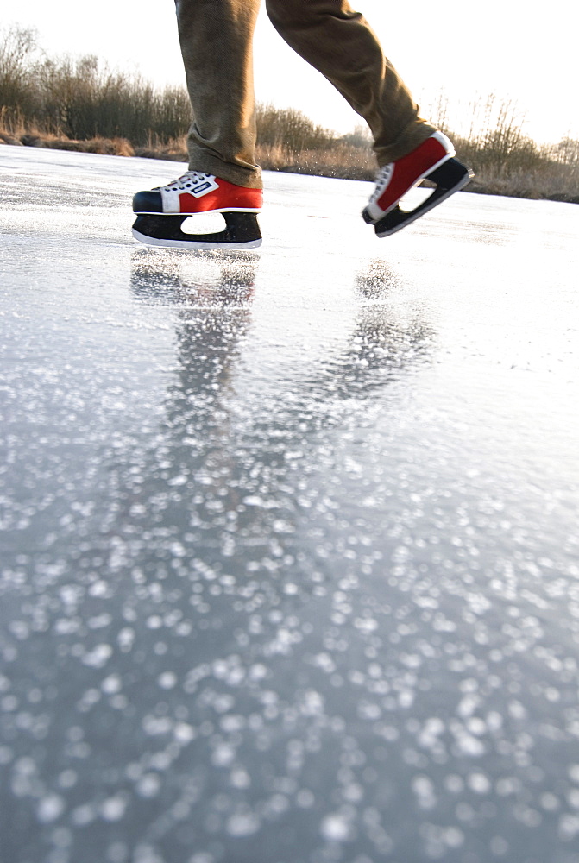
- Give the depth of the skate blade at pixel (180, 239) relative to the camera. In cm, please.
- ~238.5 centimeters
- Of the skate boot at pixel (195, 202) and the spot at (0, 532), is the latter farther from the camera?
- no
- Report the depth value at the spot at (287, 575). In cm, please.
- ~114.5 centimeters
